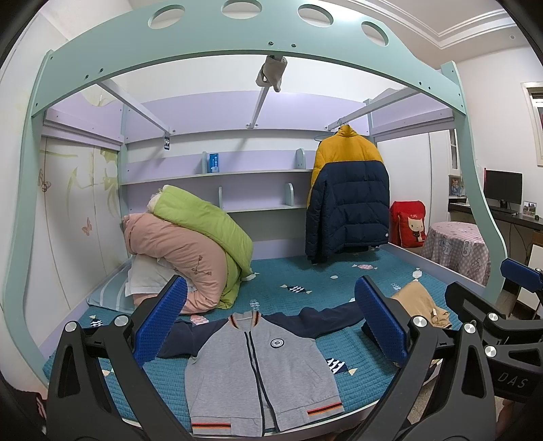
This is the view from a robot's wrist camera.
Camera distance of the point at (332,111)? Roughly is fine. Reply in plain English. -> Seen from the camera, the point at (332,111) lies at a depth of 1.5 m.
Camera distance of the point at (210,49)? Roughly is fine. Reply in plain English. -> Seen from the camera, the point at (210,49) lies at a depth of 0.4 m.
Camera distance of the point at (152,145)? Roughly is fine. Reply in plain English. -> Seen from the camera, the point at (152,145) lies at a depth of 1.3 m.
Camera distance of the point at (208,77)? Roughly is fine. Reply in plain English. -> Seen from the camera, the point at (208,77) lies at a depth of 1.2 m.
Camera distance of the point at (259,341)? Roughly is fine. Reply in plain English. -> Seen from the camera, the point at (259,341) lies at a depth of 0.7 m.
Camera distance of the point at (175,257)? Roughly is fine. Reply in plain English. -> Seen from the camera, the point at (175,257) lies at a depth of 0.8 m.
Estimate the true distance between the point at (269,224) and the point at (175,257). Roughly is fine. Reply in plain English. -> From the point at (269,224) to the point at (175,257) it is 0.8 m.
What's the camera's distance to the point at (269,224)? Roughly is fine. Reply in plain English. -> The distance between the camera and the point at (269,224) comes out to 1.5 m.
